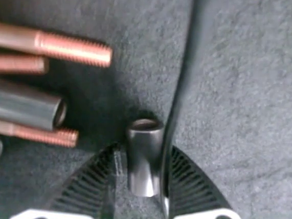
camera to the short dark sleeve at [144, 160] distance pls
[a] 171 mm
[b] 107 mm
-> [b]
Width of the short dark sleeve at [144, 160] please.
[a] 15 mm
[b] 29 mm
[c] 54 mm
[d] 101 mm
-> [a]
How long is the short dark sleeve at [144, 160] physically?
[a] 19 mm
[b] 27 mm
[c] 38 mm
[d] 54 mm
-> [c]
